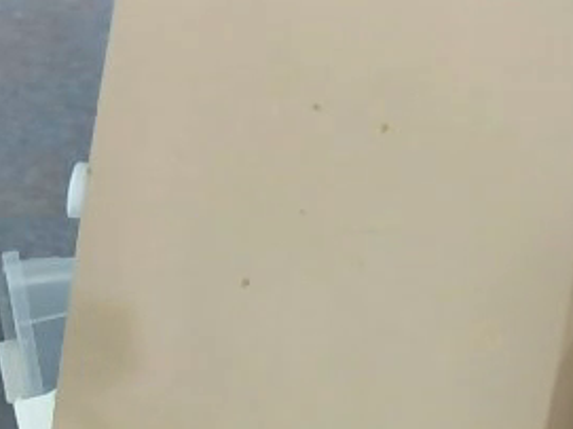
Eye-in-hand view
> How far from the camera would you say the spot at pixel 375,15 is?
355 mm.
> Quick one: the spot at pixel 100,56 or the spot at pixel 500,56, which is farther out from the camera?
The spot at pixel 100,56.
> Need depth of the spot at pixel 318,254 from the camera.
346 mm.
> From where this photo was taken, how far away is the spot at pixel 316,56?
348 mm.
